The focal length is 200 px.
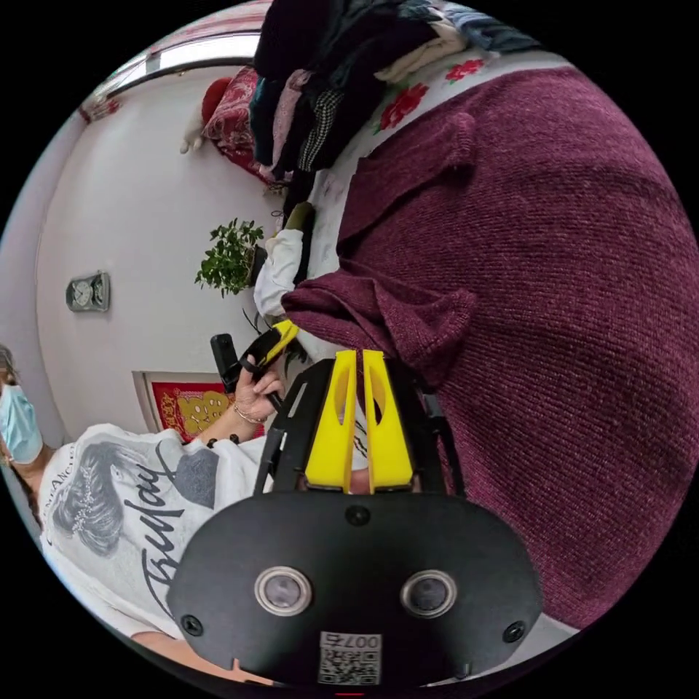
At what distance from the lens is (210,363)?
1349mm

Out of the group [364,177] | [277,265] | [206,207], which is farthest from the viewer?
[206,207]

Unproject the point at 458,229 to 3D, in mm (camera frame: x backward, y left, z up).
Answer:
(-143, -94, 110)

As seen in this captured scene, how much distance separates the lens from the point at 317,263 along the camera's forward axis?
1.722 feet

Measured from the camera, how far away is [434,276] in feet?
0.56

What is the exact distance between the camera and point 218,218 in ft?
3.45

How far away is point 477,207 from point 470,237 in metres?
0.03

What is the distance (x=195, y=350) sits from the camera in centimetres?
128.2

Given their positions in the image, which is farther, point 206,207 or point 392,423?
point 206,207

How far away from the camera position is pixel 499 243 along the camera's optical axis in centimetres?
11.2

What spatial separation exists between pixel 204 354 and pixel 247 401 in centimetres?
137.3

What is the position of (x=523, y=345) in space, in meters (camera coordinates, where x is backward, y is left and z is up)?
(-0.100, -0.107, 0.007)

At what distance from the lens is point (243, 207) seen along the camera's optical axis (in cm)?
108.7

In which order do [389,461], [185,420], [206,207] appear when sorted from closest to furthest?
[389,461], [206,207], [185,420]

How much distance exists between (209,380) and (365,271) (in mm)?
1801

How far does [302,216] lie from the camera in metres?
0.58

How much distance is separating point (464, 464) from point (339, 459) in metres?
0.12

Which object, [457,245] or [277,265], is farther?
[277,265]

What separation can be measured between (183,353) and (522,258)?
1797 millimetres

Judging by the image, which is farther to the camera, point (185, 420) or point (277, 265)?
point (185, 420)

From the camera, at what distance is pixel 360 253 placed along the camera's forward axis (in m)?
0.29

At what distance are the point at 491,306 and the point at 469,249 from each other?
5.3cm

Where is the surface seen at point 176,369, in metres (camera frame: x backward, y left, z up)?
(-1.248, 1.348, -0.095)
